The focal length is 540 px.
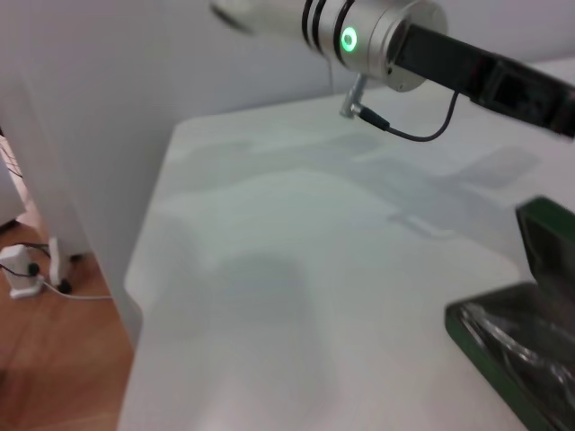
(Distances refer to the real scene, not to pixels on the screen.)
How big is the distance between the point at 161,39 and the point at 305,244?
0.379 metres

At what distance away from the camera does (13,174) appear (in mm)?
1973

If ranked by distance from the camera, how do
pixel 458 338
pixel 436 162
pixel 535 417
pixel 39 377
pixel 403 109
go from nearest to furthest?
pixel 535 417 → pixel 458 338 → pixel 436 162 → pixel 403 109 → pixel 39 377

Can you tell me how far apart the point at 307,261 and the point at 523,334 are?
0.560 ft

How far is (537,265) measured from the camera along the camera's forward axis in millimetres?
321

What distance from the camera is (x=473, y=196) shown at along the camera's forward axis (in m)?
0.484

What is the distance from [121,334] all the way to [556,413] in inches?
50.47

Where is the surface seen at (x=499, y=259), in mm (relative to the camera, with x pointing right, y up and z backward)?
(152, -30, -404)

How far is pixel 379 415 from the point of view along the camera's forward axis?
0.300m

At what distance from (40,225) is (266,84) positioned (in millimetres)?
1512

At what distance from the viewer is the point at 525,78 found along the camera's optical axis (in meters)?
0.323

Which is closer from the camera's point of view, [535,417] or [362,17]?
[535,417]

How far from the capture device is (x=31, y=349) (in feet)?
4.566

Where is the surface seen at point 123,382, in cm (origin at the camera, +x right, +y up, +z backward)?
(-38.7, -37.7, -125.1)

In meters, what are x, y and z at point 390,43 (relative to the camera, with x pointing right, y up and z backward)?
(0.065, 0.118, -0.369)

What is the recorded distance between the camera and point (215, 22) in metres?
0.680

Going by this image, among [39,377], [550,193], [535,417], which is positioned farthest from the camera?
[39,377]

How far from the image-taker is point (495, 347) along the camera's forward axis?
306 mm

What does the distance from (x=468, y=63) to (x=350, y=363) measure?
200 mm

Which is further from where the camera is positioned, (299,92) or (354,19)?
(299,92)

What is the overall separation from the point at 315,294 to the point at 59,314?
4.283ft

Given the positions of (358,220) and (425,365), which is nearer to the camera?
(425,365)

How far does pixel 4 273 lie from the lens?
159.1 cm
